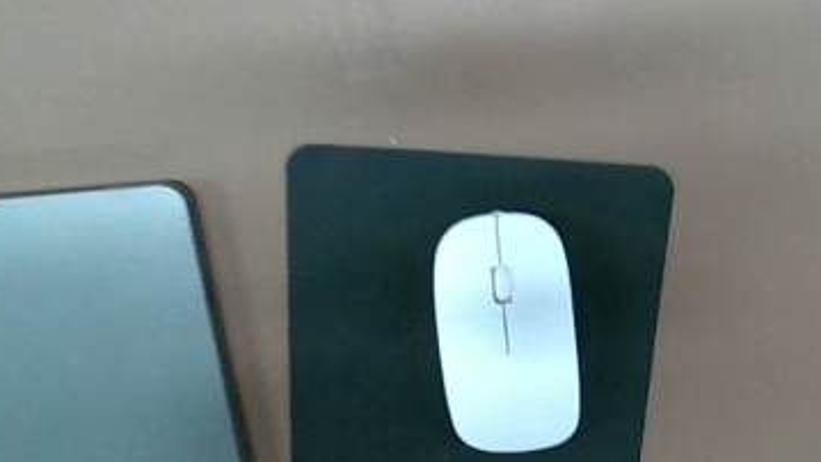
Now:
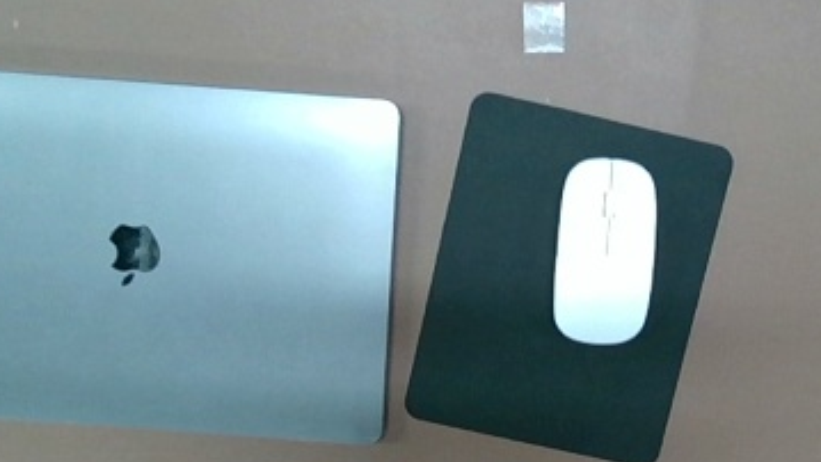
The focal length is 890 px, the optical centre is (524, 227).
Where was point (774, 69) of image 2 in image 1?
[717, 42]
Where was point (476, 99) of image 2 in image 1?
[293, 156]
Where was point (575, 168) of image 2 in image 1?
[446, 235]
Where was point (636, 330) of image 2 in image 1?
[571, 428]
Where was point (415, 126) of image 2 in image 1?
[215, 207]
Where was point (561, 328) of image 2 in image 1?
[471, 443]
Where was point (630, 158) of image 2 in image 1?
[522, 208]
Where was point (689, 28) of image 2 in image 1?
[581, 2]
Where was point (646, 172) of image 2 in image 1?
[547, 225]
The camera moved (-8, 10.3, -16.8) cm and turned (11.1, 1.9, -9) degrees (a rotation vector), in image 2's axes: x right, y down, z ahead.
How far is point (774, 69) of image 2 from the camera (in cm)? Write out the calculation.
Match in image 1: (717, 42)
Lens distortion: small
With the camera's turn undone = (717, 42) rotated by (-11.1, -1.9, 9) degrees = (696, 246)
Disparity in y = 246 - 69 = 177 px
Pixels from centre = 246 - 227 = 19 px
Depth = (focal length × move down - pixels from centre × move ahead) / disparity = (890 × 10.3 - 19 × (-16.8)) / 177 = (9167 - (-319.2)) / 177 = 9486.2 / 177 = 53.6 cm
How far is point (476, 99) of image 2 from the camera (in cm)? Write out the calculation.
Match in image 1: (293, 156)
Lens distortion: small
With the camera's turn undone = (293, 156) rotated by (-11.1, -1.9, 9) degrees = (262, 290)
Disparity in x = 262 - 476 = -214 px
Pixels from centre = 262 - 524 = -262 px
Depth = (focal length × move right - pixels from centre × move ahead) / disparity = (890 × (-8) - (-262) × (-16.8)) / (-214) = (-7120 - 4401.6) / (-214) = -11521.6 / (-214) = 53.8 cm
